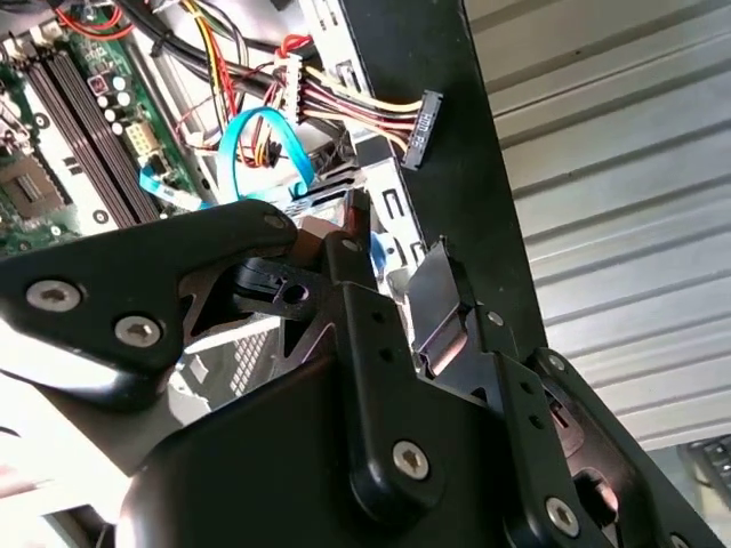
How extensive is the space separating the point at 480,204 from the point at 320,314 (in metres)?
0.089

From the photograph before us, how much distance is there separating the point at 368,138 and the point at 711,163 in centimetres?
29.6

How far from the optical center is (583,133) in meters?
0.317

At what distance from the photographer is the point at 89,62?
29.3 centimetres

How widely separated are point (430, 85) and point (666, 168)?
10.45 inches

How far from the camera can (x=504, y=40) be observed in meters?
0.295

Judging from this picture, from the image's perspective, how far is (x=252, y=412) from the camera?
67mm

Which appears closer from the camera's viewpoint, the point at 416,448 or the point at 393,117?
the point at 416,448

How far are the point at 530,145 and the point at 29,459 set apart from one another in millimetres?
329

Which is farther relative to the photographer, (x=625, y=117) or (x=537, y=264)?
(x=537, y=264)

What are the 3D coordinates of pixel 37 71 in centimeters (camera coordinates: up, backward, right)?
(13.1, -29.1, -21.3)

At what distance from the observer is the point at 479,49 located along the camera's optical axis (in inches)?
11.72

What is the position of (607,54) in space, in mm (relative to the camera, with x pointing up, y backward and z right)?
(144, -295, 160)

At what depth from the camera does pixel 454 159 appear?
6.17 inches

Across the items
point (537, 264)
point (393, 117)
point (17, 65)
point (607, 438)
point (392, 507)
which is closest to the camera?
point (392, 507)

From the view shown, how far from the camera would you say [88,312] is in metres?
0.066

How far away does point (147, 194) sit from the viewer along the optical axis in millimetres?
324

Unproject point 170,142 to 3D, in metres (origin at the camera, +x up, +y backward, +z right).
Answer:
(0.091, -0.316, -0.136)

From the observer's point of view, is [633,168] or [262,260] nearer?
[262,260]

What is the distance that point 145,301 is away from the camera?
0.237 ft

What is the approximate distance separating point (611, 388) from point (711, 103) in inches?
9.68

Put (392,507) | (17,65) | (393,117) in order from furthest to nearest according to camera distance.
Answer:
(17,65) > (393,117) > (392,507)

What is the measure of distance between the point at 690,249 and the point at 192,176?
1.263ft
